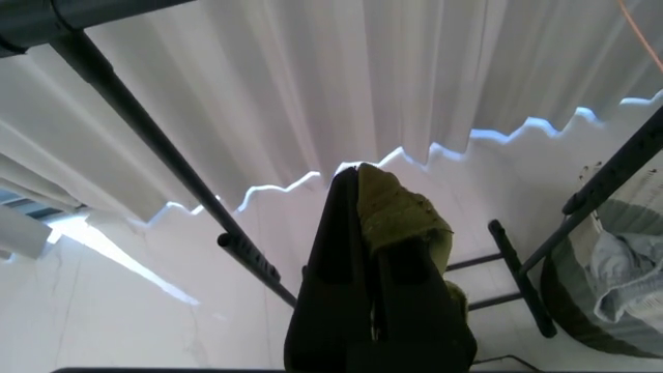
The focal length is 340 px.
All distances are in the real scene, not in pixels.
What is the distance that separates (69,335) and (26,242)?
48.3cm

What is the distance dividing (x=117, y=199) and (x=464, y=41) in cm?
137.7

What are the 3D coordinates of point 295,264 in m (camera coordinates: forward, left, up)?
(1.284, 0.134, -0.294)

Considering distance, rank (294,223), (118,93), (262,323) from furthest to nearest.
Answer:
(294,223)
(262,323)
(118,93)

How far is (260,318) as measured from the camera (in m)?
1.194

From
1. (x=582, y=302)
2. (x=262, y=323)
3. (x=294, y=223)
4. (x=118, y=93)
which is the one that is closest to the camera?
(x=118, y=93)

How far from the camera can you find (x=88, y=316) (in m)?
1.281

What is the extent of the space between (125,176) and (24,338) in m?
0.732

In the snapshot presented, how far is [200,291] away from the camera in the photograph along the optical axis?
4.178 ft

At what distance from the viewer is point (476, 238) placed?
1.240 m

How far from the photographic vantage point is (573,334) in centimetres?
100.4

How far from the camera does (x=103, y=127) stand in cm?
105.1

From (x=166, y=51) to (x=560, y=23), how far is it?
1168 millimetres

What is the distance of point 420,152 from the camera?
1.393 meters

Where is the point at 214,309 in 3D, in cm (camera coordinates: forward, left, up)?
(123.1, 42.7, -44.7)

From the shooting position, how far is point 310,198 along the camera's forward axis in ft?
4.684

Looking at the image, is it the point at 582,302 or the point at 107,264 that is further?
the point at 107,264

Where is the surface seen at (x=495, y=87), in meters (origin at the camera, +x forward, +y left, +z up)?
(1.232, -0.606, 0.369)

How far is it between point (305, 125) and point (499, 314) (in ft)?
2.951

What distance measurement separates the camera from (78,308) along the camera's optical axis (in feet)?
4.279

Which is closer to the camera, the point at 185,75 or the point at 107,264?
the point at 185,75

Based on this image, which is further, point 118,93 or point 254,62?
point 254,62

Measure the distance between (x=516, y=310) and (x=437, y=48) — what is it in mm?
872
